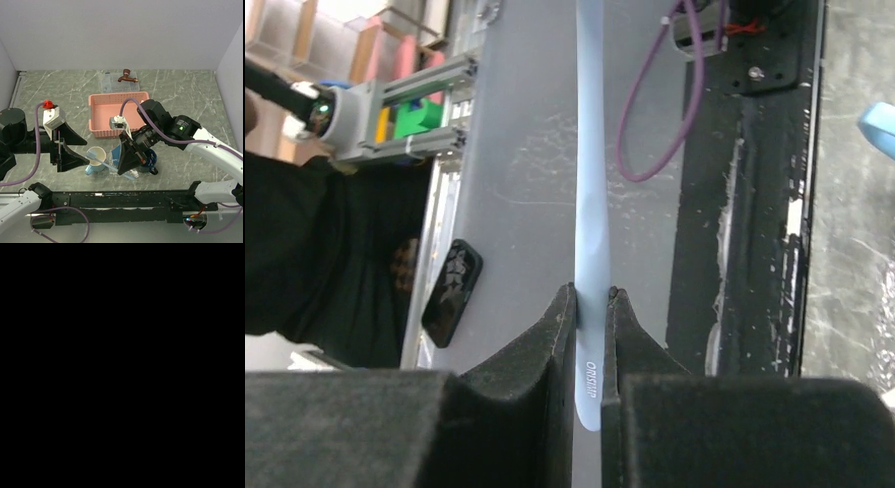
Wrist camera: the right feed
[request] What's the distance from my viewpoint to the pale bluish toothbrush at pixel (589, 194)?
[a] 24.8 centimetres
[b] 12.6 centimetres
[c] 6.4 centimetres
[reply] [b]
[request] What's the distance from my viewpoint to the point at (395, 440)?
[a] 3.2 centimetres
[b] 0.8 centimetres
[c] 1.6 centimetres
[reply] [a]
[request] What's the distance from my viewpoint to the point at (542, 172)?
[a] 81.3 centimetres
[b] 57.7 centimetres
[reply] [b]
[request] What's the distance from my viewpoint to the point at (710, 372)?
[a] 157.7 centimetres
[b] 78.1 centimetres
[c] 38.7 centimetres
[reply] [c]
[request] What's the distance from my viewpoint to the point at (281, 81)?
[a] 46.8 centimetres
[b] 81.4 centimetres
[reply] [b]
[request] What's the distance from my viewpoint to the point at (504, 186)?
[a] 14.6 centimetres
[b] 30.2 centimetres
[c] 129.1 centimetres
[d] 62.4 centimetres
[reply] [d]
